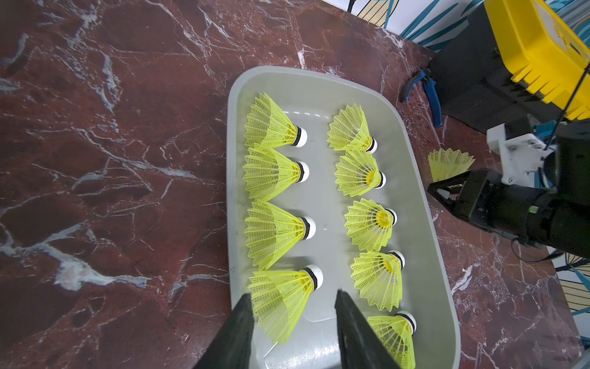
Which direction should the pinched shuttlecock at pixel (281, 290) be pushed, away from the camera or toward the camera, so it ends up the same distance from the lens as the neon yellow-green plastic shuttlecock at pixel (375, 267)?
Away from the camera

If the pinched shuttlecock at pixel (281, 290) were in the middle of the frame, which direction, left or right, would the camera turn to put the neon yellow-green plastic shuttlecock at pixel (375, 267) there instead?
Right

Would a depth camera at this viewpoint give the pinched shuttlecock at pixel (281, 290) a lesser depth reading than the neon yellow-green plastic shuttlecock at pixel (375, 267)?
Yes

Turn the photo upside down with a half-turn. Is the neon yellow-green plastic shuttlecock at pixel (375, 267) then to the left or right of the pinched shuttlecock at pixel (281, 290)?
Left

